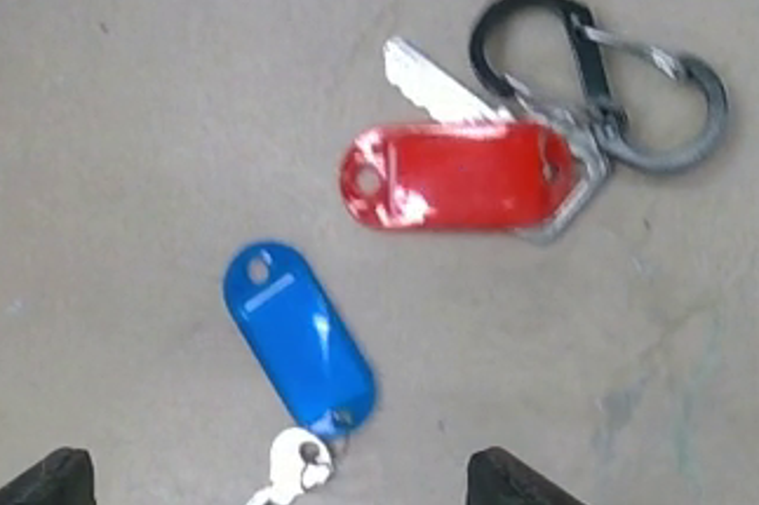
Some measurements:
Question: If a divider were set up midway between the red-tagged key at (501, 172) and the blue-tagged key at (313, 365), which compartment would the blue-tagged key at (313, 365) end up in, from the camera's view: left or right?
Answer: left

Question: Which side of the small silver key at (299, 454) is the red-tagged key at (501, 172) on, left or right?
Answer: right

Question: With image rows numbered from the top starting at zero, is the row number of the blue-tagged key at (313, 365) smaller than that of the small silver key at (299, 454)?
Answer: yes

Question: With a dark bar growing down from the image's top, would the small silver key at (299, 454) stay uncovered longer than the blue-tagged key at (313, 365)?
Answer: yes

